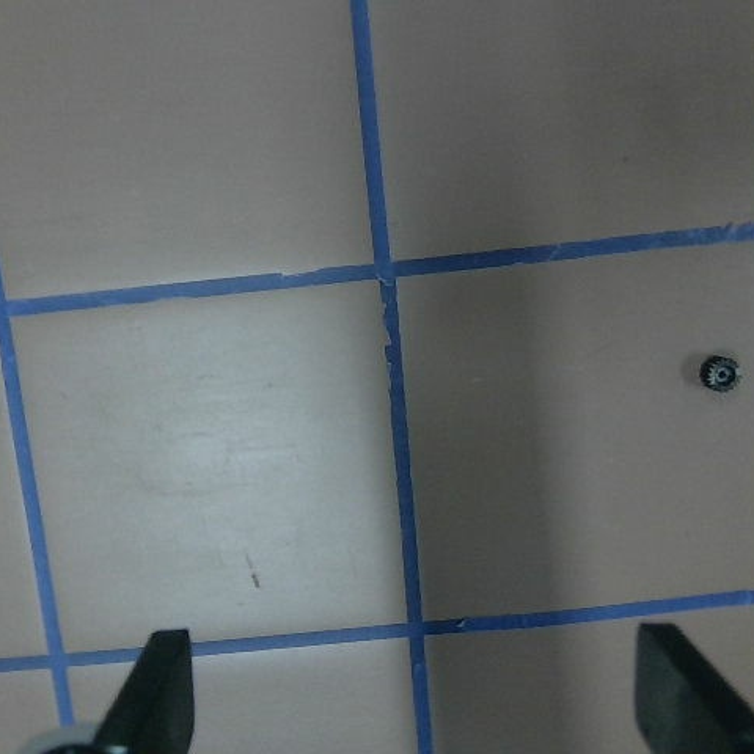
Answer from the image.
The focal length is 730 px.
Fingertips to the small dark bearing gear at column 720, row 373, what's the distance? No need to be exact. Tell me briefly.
Around 36 cm to the small dark bearing gear at column 720, row 373.
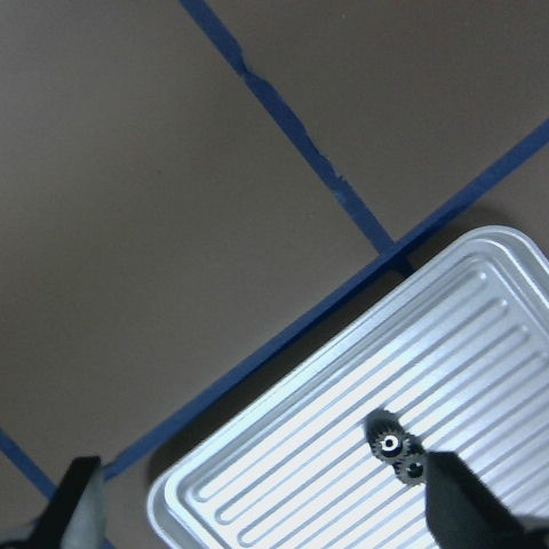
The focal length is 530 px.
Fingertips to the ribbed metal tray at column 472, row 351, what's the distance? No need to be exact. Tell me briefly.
Around 19 cm to the ribbed metal tray at column 472, row 351.
